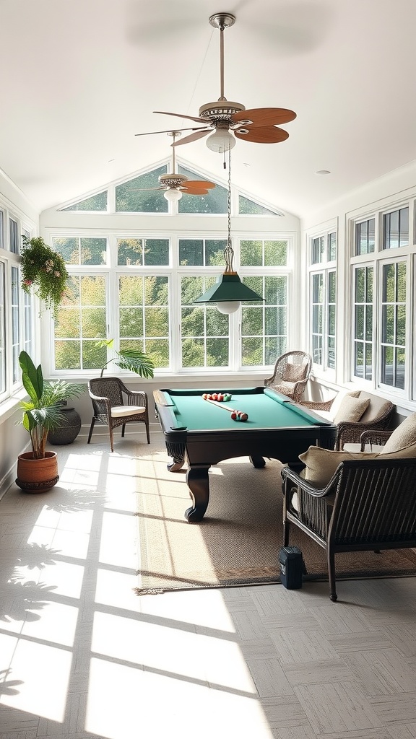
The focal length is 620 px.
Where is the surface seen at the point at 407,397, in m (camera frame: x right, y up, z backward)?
(1.83, -0.26, -5.73)

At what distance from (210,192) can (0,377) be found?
431cm

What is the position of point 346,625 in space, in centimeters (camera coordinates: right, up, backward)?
(73, -134, -327)

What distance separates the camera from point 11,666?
290cm

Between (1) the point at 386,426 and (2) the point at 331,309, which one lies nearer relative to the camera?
(1) the point at 386,426

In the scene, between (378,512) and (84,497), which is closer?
(378,512)

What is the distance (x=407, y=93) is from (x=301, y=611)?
11.9ft

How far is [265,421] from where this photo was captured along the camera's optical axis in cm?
501

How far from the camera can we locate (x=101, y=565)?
4098 mm

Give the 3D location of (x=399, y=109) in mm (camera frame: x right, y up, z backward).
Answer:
(1459, 1988, -4766)

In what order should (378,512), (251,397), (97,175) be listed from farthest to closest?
(97,175) > (251,397) > (378,512)

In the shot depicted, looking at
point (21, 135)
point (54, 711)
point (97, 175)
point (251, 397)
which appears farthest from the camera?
point (97, 175)

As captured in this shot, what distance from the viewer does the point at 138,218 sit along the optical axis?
8547mm

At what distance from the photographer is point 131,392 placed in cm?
810

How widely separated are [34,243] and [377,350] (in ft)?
12.7

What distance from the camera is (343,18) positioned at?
3.84 m

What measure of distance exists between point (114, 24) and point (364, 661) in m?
4.00

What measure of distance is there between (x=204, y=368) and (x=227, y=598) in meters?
5.45

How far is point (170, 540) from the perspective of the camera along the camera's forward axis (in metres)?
4.51

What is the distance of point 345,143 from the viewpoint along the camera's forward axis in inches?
225

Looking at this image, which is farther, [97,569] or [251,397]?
[251,397]

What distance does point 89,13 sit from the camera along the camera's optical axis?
3816mm

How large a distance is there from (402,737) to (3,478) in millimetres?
4405
